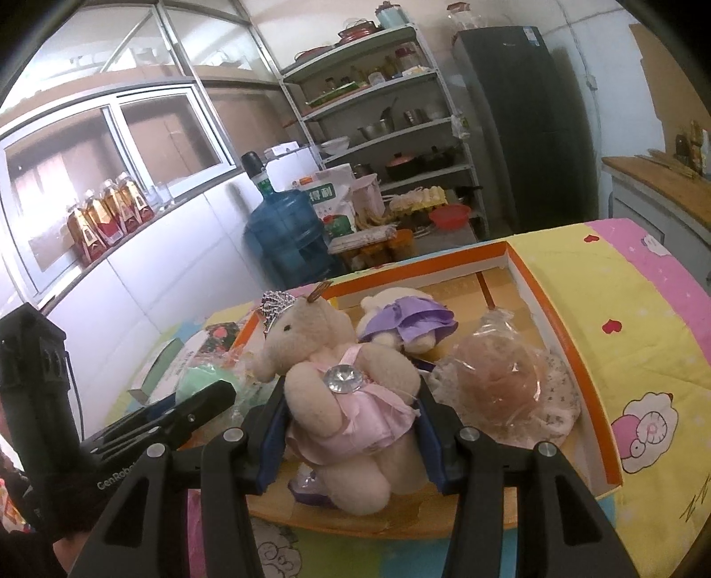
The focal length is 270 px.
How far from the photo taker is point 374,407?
0.303ft

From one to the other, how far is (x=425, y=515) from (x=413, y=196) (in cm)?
140.3

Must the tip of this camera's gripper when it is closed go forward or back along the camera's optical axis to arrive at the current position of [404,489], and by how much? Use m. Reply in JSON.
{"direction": "back", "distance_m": 0.040}

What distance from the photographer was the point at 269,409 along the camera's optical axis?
9.0 centimetres

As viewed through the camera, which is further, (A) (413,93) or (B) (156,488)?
(A) (413,93)

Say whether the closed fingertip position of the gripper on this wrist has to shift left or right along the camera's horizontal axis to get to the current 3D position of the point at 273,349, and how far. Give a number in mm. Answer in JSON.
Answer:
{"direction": "left", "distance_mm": 36}

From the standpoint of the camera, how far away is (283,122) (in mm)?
1672

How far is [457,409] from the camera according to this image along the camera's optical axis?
12.5cm

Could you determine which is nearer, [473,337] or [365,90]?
[473,337]

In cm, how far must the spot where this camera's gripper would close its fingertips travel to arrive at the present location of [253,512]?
12.8

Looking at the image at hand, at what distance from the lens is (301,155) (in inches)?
60.34

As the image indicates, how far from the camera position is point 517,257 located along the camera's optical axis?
0.658ft

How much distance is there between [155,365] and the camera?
0.849ft

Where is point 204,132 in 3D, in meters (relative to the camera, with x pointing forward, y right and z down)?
(0.933, -0.692, -0.830)

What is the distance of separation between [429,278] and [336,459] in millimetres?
210

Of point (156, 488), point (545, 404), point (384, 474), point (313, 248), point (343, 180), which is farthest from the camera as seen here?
point (343, 180)

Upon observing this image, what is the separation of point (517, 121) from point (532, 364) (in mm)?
1728

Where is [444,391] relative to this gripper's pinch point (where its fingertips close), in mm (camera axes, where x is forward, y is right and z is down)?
(7, 48, 7)

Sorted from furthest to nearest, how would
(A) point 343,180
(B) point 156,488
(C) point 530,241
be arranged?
(A) point 343,180
(C) point 530,241
(B) point 156,488

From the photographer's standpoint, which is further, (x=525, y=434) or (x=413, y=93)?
(x=413, y=93)

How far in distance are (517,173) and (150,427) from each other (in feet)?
6.087

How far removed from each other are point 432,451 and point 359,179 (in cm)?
143.3

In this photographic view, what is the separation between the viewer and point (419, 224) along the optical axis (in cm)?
120.8

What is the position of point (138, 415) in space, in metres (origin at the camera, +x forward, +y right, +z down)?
(0.149, -0.163, 0.080)

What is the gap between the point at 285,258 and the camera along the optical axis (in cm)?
102.1

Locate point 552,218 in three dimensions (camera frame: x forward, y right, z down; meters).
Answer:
(1.387, 1.335, -0.618)

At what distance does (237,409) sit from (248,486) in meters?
0.109
